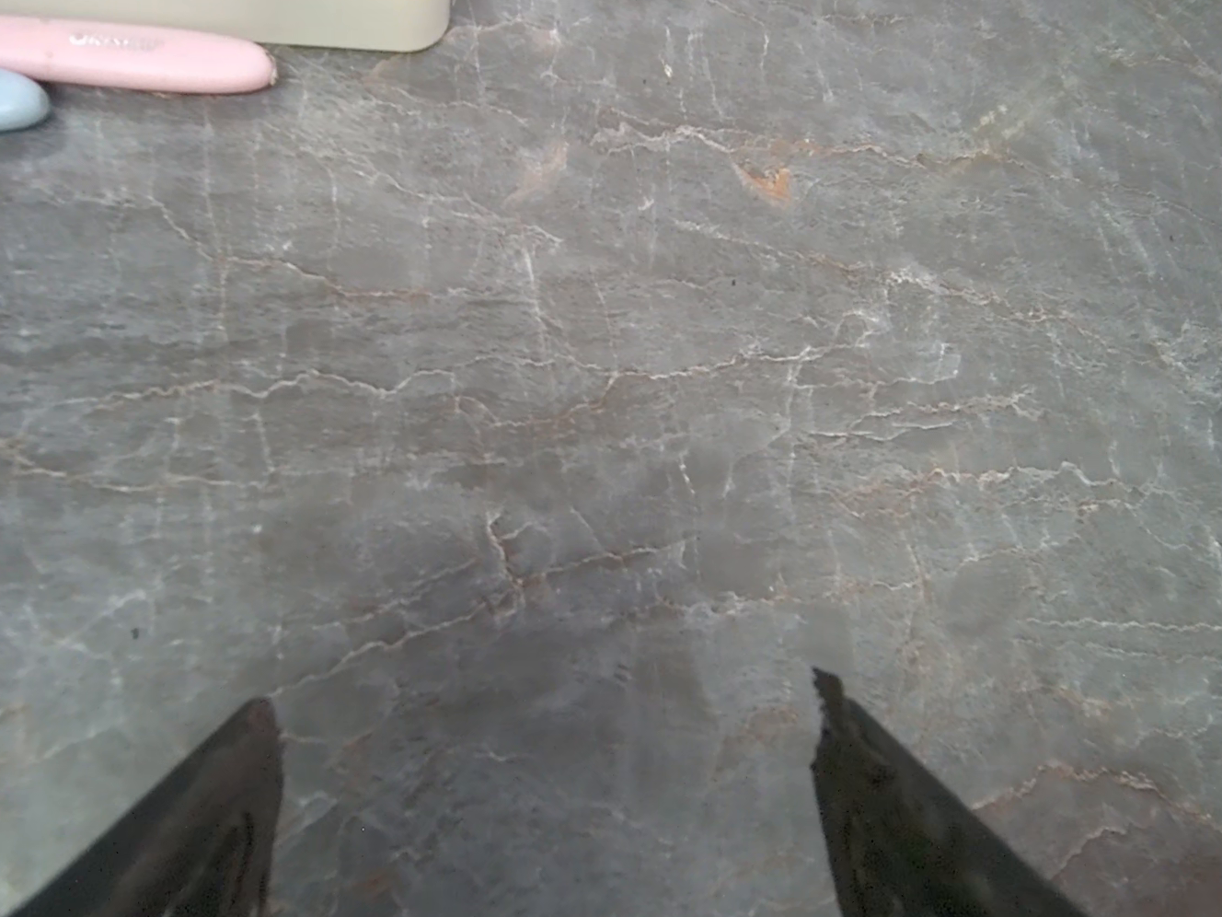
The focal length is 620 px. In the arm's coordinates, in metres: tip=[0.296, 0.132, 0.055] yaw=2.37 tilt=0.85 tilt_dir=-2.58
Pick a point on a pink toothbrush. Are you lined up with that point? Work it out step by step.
Pink toothbrush: pixel (138, 56)
Where the gripper would land if lowered straight down: (497, 712)
Error right in the image ≈ -0.094 m
Error up in the image ≈ 0.132 m
Image right, in the arm's axes = (cos(yaw), sin(yaw)) = (cos(2.37), sin(2.37)) = (-0.717, 0.697)
Image up, in the arm's axes = (-sin(yaw), cos(yaw)) = (-0.697, -0.717)
Move = error right * image right + error up * image up = -0.094 * (-0.717, 0.697) + 0.132 * (-0.697, -0.717) = (-0.025, -0.160) m
Target = tip + move = (0.296, 0.132) + (-0.025, -0.160) = (0.271, -0.028) m
Distance to move = sqrt((-0.025)^2 + (-0.160)^2) = 0.162 m
Lined up (within 0.02 m)? 0.162 >= 0.02, so no
